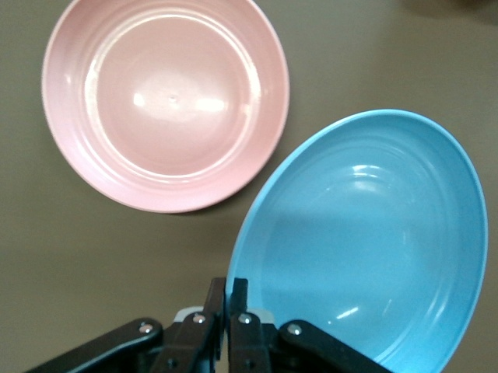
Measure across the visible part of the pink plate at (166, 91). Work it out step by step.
Actual size ≈ 20.2 cm
Edges: (44, 106), (287, 106)
Size in the image = 287 − 44 = 243 px
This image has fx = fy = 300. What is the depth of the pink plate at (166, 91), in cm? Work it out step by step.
Distance from the camera = focal length × actual size / size in the image = 300 × 20.2 / 243 = 24.9 cm
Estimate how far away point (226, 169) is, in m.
0.27
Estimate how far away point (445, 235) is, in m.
0.20
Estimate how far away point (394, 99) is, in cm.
28.5
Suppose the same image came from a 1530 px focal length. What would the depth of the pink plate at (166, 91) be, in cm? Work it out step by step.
Distance from the camera = focal length × actual size / size in the image = 1530 × 20.2 / 243 = 127.2 cm
